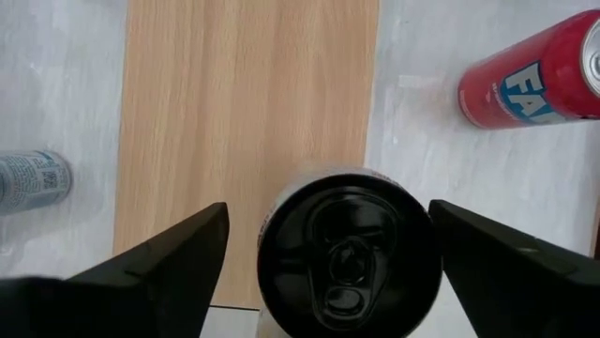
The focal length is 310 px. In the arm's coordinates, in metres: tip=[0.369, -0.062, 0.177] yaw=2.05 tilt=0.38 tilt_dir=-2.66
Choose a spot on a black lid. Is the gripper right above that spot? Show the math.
Black lid: pixel (349, 253)
Where the gripper would land: (330, 220)
Gap right in the picture ~ 0.003 m
Gap up in the picture ~ -0.006 m
Picture right, in the arm's axes = (cos(yaw), sin(yaw)) = (cos(2.05), sin(2.05)) = (-0.461, 0.887)
Picture up, in the arm's axes = (-sin(yaw), cos(yaw)) = (-0.887, -0.461)
Move = gap right * picture right + gap up * picture up = 0.003 * (-0.461, 0.887) + (-0.006) * (-0.887, -0.461) = (0.004, 0.005) m
Target = tip + move = (0.369, -0.062) + (0.004, 0.005) = (0.373, -0.057) m
Distance to move = sqrt(0.004**2 + 0.005**2) = 0.006 m
Lined up (within 0.02 m)? 0.006 < 0.02, so yes
